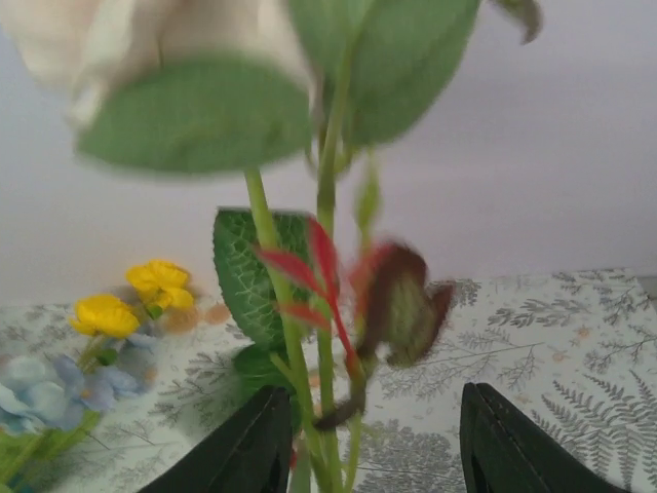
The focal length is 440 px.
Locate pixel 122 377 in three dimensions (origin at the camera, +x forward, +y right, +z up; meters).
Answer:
(0.449, -0.200, -0.128)

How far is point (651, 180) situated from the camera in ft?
1.23

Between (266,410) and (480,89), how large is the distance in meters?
0.31

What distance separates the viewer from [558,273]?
46.7 centimetres

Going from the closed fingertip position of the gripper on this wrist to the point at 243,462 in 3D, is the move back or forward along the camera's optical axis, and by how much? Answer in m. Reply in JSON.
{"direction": "back", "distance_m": 0.026}

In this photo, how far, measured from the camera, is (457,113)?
0.34m

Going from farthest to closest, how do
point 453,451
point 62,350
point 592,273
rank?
point 62,350 > point 592,273 > point 453,451

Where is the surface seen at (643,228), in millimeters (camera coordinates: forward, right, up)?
(414, 318, 18)

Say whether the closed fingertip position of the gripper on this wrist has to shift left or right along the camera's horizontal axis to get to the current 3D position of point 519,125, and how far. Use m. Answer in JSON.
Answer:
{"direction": "right", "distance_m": 0.144}

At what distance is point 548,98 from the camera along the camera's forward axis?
326 mm

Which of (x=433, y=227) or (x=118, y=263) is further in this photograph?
(x=118, y=263)

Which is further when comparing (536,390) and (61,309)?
(61,309)

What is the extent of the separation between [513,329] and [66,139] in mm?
439

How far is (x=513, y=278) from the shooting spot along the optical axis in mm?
471

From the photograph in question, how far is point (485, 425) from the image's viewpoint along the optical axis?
0.248 ft

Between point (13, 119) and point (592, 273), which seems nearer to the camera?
point (13, 119)

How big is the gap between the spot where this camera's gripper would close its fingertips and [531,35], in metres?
0.30

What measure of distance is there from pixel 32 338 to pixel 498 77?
0.54 m

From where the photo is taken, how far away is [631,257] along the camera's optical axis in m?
0.45

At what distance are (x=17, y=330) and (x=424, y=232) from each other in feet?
1.53

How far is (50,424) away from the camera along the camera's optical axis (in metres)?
0.36

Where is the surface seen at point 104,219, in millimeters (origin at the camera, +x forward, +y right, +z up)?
(449, -216, 26)

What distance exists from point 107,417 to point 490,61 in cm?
45.5

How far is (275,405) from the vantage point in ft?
0.28

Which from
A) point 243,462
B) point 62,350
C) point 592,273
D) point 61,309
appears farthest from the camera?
point 61,309

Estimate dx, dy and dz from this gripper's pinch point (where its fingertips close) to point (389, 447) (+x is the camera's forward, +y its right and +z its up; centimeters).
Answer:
(27.3, 4.1, -13.5)

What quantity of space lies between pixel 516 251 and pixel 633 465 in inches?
8.48
